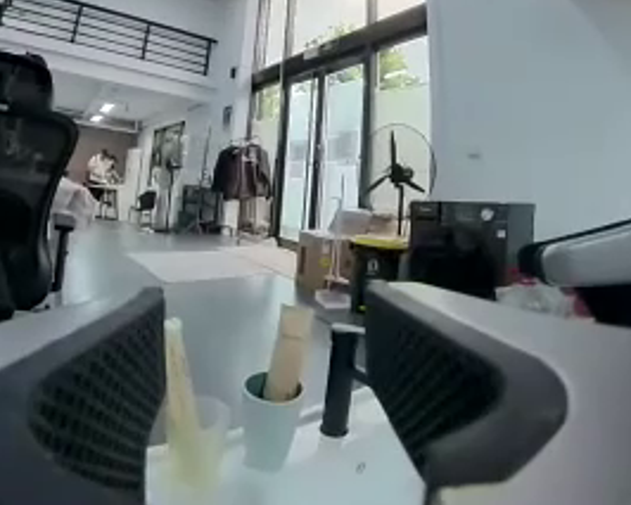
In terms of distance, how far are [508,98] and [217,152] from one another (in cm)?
430.6

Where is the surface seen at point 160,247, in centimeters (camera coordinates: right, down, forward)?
(-173.7, 1.6, 392.7)

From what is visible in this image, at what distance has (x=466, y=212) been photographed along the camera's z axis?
6.162 feet

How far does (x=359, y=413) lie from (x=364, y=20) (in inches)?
158.91

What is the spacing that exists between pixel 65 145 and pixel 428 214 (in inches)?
71.53

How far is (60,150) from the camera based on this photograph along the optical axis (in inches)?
34.55

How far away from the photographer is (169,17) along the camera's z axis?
16.033ft

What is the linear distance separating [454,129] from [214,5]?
5339 mm

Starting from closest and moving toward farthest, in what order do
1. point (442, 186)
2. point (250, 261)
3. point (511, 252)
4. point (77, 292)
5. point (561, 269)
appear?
point (561, 269)
point (511, 252)
point (77, 292)
point (442, 186)
point (250, 261)

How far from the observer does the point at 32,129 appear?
2.600ft

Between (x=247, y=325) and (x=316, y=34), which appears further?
(x=316, y=34)

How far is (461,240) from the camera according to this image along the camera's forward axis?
75.81 inches

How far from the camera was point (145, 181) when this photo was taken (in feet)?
21.943

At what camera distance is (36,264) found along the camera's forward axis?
96.2 cm

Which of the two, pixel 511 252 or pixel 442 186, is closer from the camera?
pixel 511 252

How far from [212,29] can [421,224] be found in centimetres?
565.7

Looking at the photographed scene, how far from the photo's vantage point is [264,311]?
2.472 meters

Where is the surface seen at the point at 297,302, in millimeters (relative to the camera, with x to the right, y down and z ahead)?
(-127, 368, 2756)

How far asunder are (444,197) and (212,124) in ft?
13.804

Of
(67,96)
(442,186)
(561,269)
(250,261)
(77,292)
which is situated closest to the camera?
(561,269)

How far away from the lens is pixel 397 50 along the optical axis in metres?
3.259

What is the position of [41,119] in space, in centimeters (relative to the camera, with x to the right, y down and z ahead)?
(-78.3, -32.7, 79.8)

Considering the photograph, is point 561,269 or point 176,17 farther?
point 176,17
